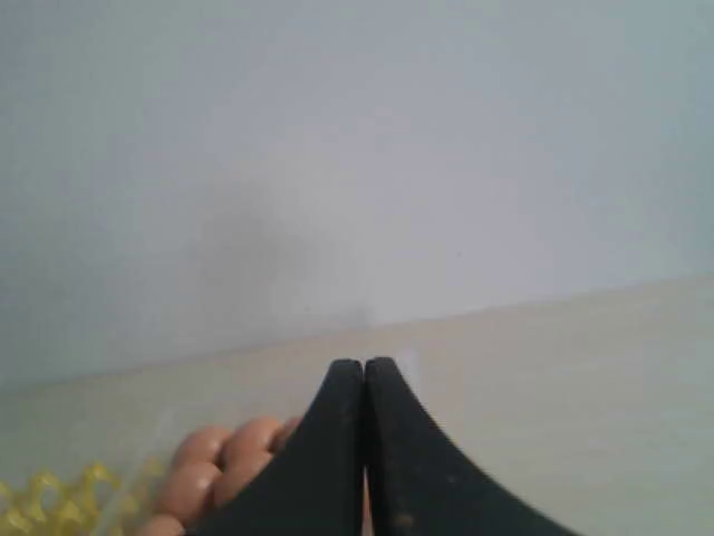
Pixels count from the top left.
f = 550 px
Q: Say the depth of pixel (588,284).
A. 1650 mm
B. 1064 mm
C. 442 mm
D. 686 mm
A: D.
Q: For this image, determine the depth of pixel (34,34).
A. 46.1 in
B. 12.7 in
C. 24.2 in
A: C.
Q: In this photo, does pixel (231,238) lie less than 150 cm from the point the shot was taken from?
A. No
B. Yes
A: B.
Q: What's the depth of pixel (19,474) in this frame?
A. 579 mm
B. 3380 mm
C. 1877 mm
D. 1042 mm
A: A.
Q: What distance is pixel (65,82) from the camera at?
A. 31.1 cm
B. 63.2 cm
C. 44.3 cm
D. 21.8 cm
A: B.
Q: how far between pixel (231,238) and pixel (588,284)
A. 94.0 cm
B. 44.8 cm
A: B.
